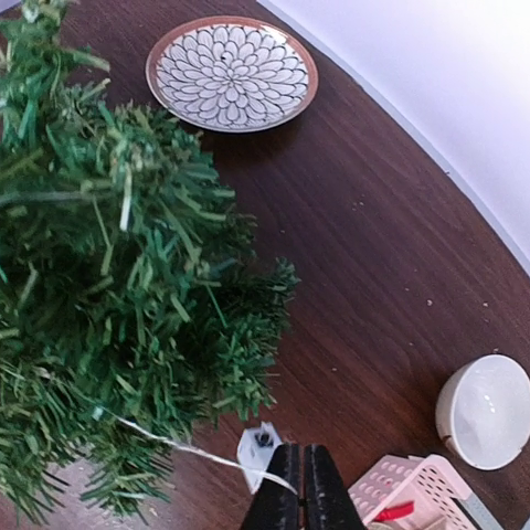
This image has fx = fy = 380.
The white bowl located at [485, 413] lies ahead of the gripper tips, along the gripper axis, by 0.20 m.
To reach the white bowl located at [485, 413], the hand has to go right.
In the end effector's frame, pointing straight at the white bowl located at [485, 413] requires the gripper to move down.
